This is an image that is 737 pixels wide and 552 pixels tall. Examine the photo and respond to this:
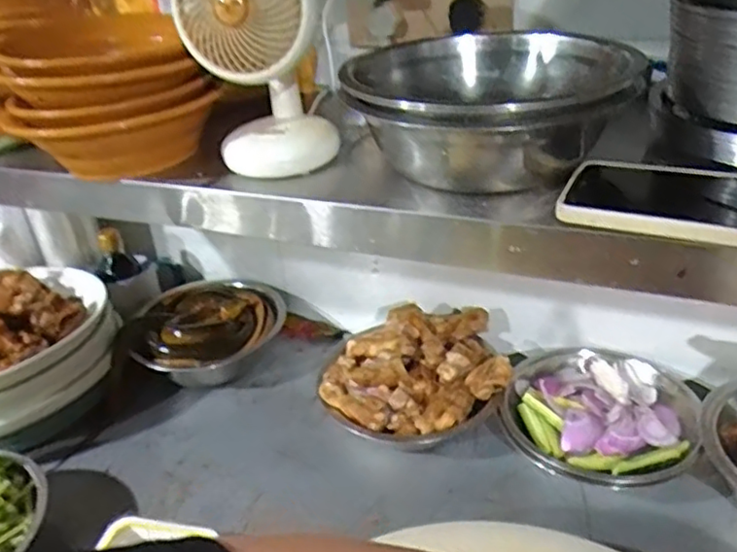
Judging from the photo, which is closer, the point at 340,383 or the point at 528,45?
the point at 528,45

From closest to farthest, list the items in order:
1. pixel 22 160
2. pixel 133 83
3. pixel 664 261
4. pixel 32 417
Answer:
pixel 664 261 → pixel 133 83 → pixel 22 160 → pixel 32 417

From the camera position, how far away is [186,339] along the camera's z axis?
2.514 ft

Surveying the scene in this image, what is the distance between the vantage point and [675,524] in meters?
0.579

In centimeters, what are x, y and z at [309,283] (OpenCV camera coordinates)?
(-7.9, 1.0, 85.4)

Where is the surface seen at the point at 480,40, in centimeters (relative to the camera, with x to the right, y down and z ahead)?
(8.6, -18.1, 48.9)

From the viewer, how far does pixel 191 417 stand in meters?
0.751

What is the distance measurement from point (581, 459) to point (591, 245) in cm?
29.4

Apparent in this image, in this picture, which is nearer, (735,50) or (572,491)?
(735,50)

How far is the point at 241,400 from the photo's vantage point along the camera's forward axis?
2.522 ft

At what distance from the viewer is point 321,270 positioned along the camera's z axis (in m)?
0.845

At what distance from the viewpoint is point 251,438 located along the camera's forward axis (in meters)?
0.714

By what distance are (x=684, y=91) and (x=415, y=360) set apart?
38.1 cm

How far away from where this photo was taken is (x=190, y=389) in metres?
0.792

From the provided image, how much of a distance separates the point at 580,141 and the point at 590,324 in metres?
0.348

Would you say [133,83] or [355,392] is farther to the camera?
[355,392]

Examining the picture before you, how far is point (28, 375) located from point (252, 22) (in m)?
0.466

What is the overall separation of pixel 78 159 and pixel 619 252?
40.3 cm

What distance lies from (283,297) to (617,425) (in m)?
0.443

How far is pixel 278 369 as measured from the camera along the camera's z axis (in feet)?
2.682

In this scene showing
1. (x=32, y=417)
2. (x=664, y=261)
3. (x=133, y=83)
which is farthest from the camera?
(x=32, y=417)

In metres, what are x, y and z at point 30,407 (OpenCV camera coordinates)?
(-0.360, 0.140, 0.676)

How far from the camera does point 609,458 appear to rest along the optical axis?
0.589m
